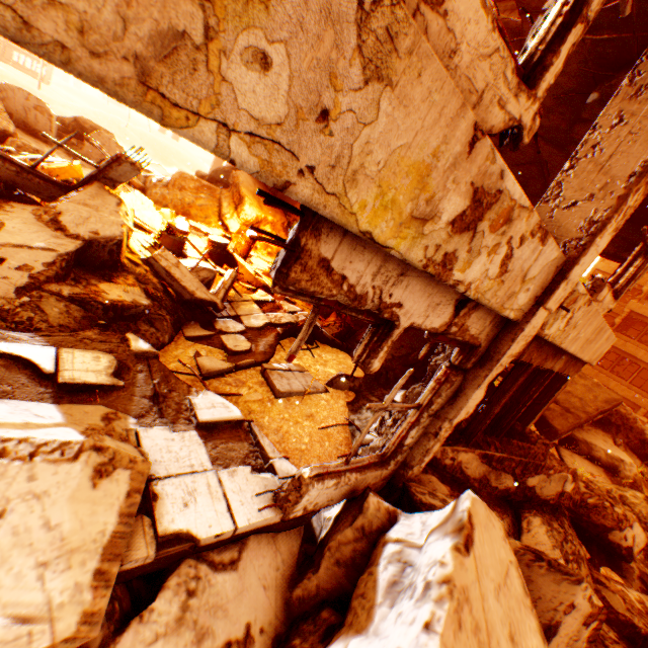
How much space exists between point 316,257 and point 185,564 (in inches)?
91.4

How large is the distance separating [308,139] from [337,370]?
5.50 m

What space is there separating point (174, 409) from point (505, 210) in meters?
3.37

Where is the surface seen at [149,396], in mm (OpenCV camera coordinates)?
(-1784, 739, 3309)

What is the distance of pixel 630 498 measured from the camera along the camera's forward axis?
6750 millimetres

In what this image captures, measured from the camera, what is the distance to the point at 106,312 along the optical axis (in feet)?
14.7

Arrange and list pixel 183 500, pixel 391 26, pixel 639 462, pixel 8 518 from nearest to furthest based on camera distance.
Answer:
pixel 391 26 → pixel 8 518 → pixel 183 500 → pixel 639 462

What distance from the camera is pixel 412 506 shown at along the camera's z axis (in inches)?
141

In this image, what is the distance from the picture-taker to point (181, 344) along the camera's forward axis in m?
5.36

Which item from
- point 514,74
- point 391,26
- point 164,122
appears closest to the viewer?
point 164,122

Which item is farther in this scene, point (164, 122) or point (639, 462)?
point (639, 462)

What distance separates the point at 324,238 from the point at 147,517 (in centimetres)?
226

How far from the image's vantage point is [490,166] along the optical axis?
1.66 meters

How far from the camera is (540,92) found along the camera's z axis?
5.63ft

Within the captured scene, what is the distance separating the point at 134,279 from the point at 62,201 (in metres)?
1.65

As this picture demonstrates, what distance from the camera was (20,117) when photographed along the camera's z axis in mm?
10914

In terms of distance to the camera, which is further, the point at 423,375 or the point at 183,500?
the point at 423,375

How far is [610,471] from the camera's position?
891cm

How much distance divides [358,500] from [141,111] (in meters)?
3.33

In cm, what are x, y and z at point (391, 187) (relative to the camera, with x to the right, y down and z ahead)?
(29, -58, 139)

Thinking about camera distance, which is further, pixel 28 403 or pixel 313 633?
pixel 28 403

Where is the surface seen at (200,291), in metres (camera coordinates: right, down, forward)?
(-2.18, -0.58, 5.74)

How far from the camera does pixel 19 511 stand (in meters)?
1.81
